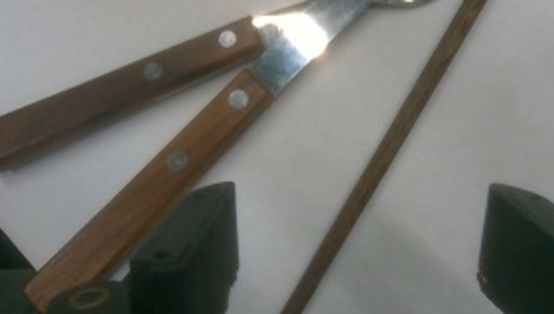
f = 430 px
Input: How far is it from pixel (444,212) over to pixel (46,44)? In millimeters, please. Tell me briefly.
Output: Going straight from pixel (444,212) to pixel (46,44) covers 153mm.
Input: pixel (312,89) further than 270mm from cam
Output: no
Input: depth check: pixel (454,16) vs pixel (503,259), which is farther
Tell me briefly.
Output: When pixel (454,16) and pixel (503,259) are compared by camera distance, the farther is pixel (454,16).
